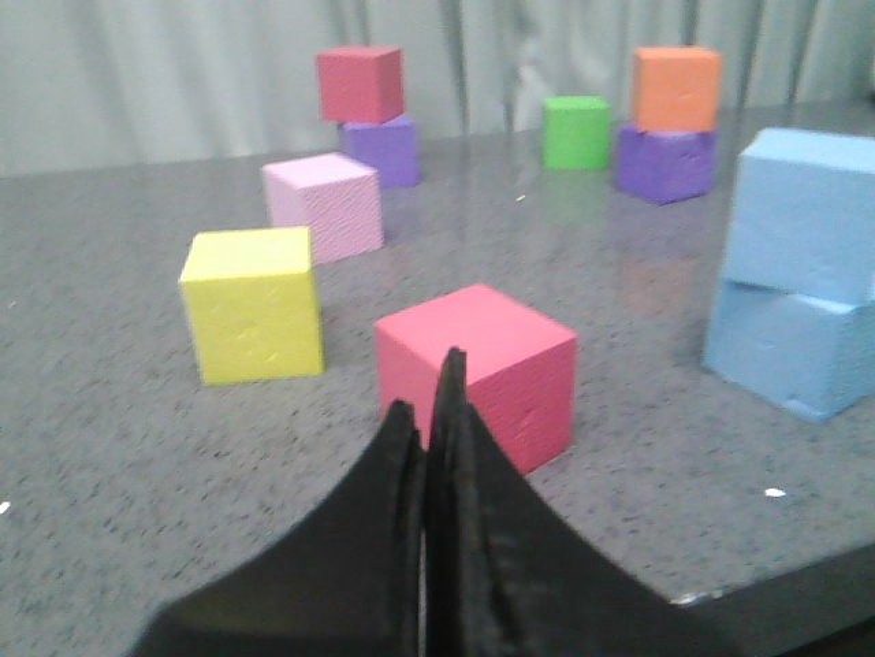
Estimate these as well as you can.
<question>What's the range from the camera to the worktop?
(1) 19 centimeters (2) 30 centimeters (3) 12 centimeters</question>
<answer>2</answer>
<question>Check which of the red cube near (479, 371) and the pink cube near (326, 205) is farther from the camera.
(1) the pink cube (2) the red cube</question>
<answer>1</answer>
<question>Find the true width of the pink cube near (326, 205).
(1) 14 centimeters (2) 9 centimeters</question>
<answer>2</answer>
<question>Find the depth of the yellow cube near (256, 303).
(1) 33 centimeters (2) 62 centimeters</question>
<answer>1</answer>
